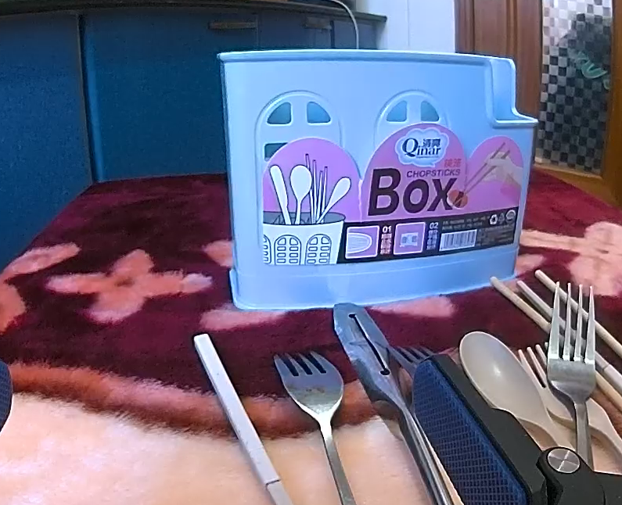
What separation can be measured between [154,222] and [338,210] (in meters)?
0.201

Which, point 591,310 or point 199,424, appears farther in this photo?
point 591,310

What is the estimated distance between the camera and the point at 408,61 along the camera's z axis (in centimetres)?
23.1

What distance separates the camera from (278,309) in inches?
10.49

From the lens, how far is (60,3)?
522 mm

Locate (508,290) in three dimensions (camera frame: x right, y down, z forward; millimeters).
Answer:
(118, 23, 270)

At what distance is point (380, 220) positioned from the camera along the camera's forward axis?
0.261 meters

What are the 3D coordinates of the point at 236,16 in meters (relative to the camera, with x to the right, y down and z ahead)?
(-0.136, -0.473, 0.882)

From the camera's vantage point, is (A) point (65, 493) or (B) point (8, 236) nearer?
(A) point (65, 493)

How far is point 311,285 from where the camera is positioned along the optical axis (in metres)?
0.270

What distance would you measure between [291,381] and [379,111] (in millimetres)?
138

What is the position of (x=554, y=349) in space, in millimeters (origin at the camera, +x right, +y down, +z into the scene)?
(118, 47, 208)

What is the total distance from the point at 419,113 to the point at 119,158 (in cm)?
59.2

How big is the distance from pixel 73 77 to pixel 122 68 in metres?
0.096

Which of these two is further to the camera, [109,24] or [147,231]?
[109,24]

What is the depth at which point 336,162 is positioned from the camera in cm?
24.3

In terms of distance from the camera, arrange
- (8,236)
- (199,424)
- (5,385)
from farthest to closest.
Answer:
(8,236) > (199,424) > (5,385)

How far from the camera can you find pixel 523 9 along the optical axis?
1346mm

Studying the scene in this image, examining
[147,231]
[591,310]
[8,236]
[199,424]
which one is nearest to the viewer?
[199,424]

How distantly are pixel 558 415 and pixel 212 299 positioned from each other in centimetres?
19.9

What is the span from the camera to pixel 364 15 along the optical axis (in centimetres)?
143.5

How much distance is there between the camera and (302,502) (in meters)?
0.144

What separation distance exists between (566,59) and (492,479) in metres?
1.666
